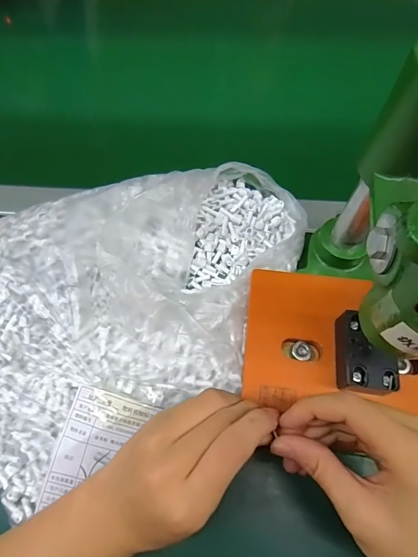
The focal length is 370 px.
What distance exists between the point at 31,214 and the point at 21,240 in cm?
3.3

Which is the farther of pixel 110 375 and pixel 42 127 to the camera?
pixel 42 127

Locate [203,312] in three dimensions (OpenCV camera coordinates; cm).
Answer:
(-0.5, 2.8, 31.3)

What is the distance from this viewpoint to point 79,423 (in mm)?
294

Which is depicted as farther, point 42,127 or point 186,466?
point 42,127

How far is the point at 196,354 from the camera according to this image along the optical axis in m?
0.318

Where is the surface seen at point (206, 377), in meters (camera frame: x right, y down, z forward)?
(-0.003, 0.080, 0.308)

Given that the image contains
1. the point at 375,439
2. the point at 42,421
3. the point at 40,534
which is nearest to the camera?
the point at 375,439

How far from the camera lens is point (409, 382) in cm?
29.7

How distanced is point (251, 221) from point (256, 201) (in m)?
0.031

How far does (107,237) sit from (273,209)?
0.172 meters

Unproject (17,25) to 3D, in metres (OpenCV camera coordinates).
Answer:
(-0.376, -0.497, 0.682)

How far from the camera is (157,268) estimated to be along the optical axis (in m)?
0.362

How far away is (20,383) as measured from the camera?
0.310 metres

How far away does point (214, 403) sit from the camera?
0.763 feet

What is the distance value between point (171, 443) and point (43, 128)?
0.894 meters

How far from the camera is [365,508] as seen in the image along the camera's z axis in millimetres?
211

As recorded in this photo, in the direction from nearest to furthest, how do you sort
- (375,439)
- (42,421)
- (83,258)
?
(375,439) → (42,421) → (83,258)

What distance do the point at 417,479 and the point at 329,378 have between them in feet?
0.328

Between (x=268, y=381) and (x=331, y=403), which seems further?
(x=268, y=381)

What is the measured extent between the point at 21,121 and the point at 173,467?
919 mm

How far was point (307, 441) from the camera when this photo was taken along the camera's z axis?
9.14 inches

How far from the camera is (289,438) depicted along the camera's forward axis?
233mm
